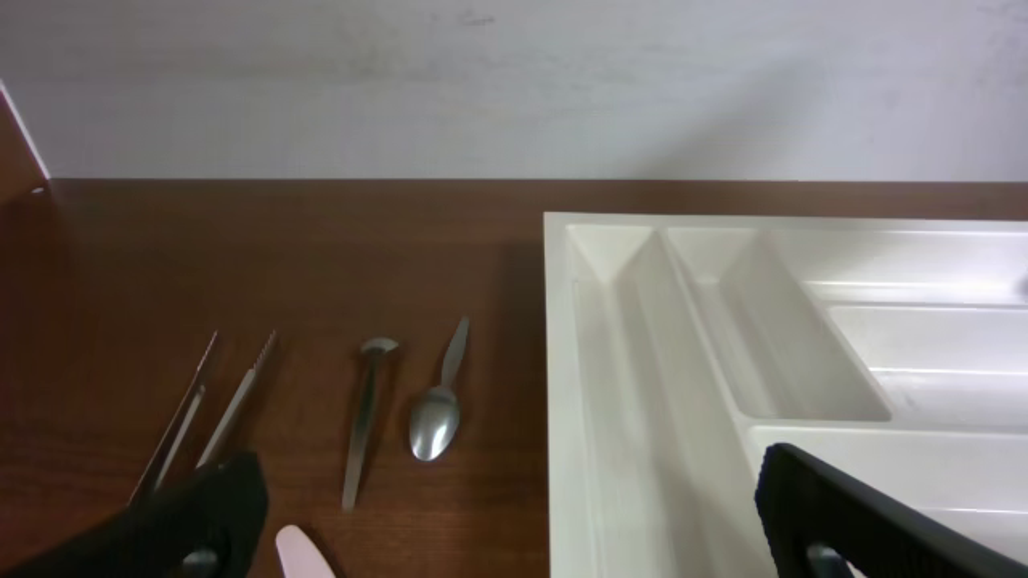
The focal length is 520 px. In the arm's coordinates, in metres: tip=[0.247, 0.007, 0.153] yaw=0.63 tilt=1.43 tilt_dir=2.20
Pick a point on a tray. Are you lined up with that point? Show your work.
Tray: at (755, 331)
Spot straight below the gripper: below the picture
Offset right in the picture: about 0.180 m
Offset up in the picture: about 0.244 m
Picture right, in the arm's axes = (cos(yaw), sin(yaw)) = (cos(0.63), sin(0.63)) = (0.808, 0.589)
Picture up, in the arm's axes = (-sin(yaw), cos(yaw)) = (-0.589, 0.808)
Move = offset right * picture right + offset up * picture up = 0.180 * (0.808, 0.589) + 0.244 * (-0.589, 0.808) = (0.002, 0.303) m
New position = tip + move = (0.247, 0.007) + (0.002, 0.303) = (0.249, 0.310) m
Length of the move = sqrt(0.002^2 + 0.303^2) = 0.303 m
Lined up (within 0.02 m)? 0.303 >= 0.02, so no
